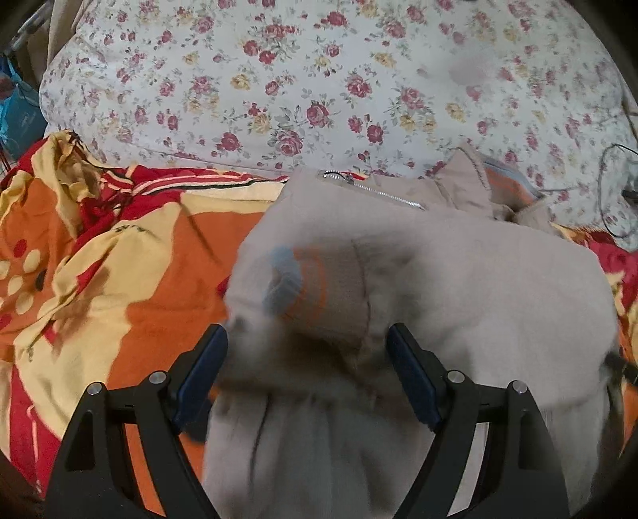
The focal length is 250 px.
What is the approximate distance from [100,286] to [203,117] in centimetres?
23.3

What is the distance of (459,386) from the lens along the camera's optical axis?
0.205ft

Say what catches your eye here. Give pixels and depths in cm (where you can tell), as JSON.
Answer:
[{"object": "zip", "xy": [375, 192], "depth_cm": 20.3}, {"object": "floral sheet", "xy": [319, 80], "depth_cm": 22.6}, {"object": "sleeve cuff", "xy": [307, 288]}, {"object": "striped collar", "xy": [507, 188], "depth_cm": 22.1}]

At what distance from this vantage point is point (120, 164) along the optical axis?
11.52 inches

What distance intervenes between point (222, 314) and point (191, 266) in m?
0.057

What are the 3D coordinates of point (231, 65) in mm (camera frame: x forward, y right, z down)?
(227, -97, -249)

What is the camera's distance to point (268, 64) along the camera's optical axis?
0.731 feet

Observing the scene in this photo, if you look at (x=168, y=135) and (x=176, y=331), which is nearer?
(x=176, y=331)

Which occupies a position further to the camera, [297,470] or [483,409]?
[297,470]

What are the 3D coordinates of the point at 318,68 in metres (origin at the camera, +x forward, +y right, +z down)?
(0.221, 0.013, -0.224)

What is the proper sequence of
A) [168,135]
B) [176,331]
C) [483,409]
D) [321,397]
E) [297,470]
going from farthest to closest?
[168,135] → [176,331] → [321,397] → [297,470] → [483,409]

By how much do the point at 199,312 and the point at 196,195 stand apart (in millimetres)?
169

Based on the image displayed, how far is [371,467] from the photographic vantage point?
0.299 feet

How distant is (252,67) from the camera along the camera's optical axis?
0.226 meters

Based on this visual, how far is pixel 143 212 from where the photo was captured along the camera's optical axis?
0.258 meters

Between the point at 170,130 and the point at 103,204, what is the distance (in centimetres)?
14.6

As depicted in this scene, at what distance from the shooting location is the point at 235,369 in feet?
0.391

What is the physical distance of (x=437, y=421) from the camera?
56 mm
